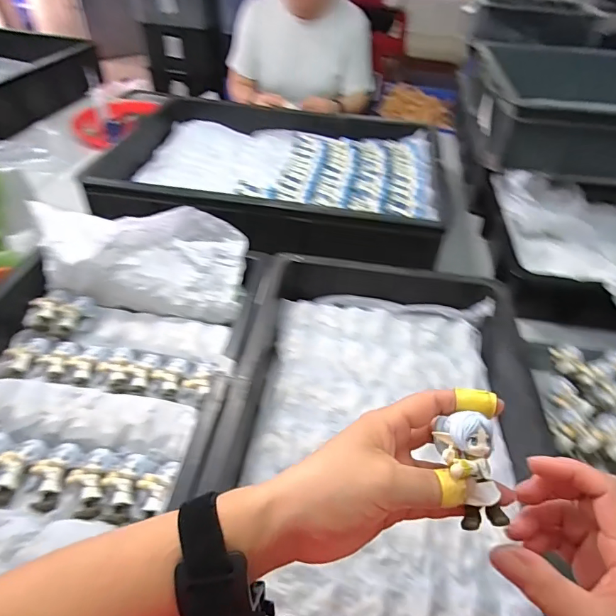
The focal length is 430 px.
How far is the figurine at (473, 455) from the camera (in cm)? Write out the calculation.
Edge pixels: (458, 411), (478, 529)
True size ≈ 6.9 cm
Size in pixels = sqrt((478 - 458)^2 + (529 - 411)^2) = 120 px
Distance = focal length * true size / size in pixels = 430 * 6.9 / 120 = 24.7 cm
